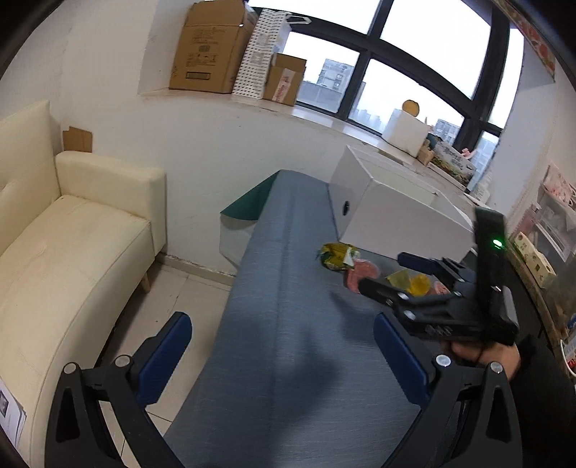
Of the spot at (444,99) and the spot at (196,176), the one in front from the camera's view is the spot at (196,176).
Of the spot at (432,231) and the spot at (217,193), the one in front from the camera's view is the spot at (432,231).
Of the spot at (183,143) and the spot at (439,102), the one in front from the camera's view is the spot at (183,143).
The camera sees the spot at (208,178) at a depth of 0.640 metres.
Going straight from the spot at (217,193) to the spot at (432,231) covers 0.608 metres.
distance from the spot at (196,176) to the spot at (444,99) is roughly 1.282 metres
